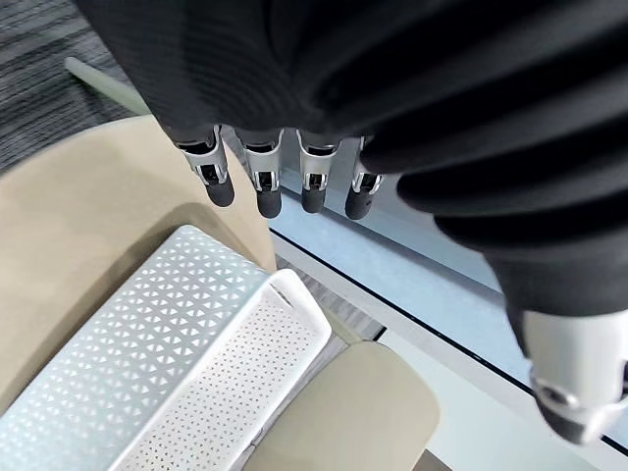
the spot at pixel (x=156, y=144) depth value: 22.5 cm
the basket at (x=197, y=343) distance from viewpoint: 21.7 cm
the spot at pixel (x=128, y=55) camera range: 6.3 cm
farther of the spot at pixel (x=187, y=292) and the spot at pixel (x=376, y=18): The spot at pixel (x=187, y=292)
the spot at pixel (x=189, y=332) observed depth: 22.3 cm
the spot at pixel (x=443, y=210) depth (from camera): 7.1 cm
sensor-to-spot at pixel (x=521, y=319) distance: 7.1 cm
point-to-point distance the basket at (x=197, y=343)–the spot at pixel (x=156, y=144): 15.2 cm
